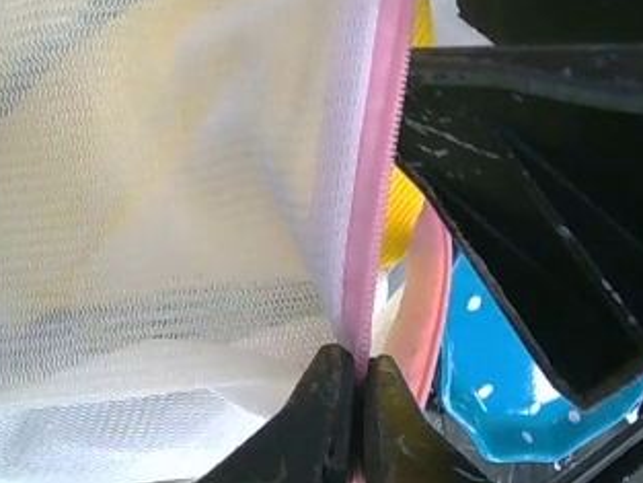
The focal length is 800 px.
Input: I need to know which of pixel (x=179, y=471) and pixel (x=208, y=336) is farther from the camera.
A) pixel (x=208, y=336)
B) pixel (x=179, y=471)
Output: B) pixel (x=179, y=471)
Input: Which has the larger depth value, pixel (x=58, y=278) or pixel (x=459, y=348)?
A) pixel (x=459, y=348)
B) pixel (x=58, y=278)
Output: A) pixel (x=459, y=348)
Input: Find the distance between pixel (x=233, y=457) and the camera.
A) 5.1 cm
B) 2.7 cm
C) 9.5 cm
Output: C) 9.5 cm
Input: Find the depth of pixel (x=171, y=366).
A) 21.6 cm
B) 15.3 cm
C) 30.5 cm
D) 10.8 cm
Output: B) 15.3 cm
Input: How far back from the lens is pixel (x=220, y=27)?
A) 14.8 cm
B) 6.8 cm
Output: A) 14.8 cm
